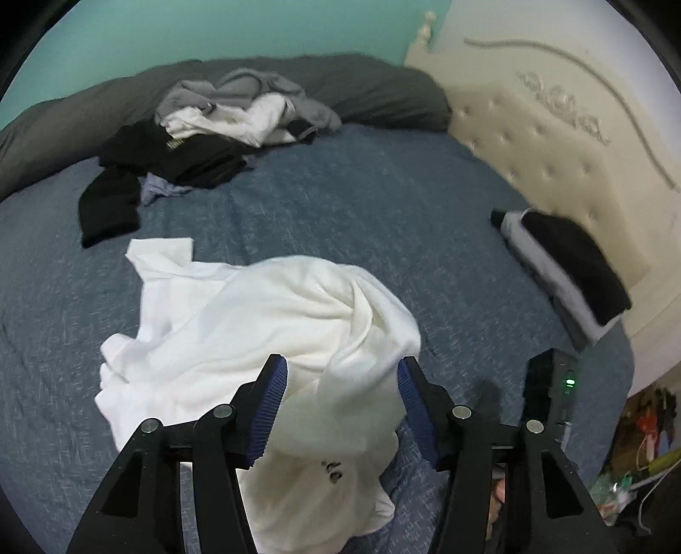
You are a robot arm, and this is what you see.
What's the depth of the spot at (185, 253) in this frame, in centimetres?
29.9 cm.
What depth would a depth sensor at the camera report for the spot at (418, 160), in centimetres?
64.8 cm.
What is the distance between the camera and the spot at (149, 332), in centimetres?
21.8 cm.
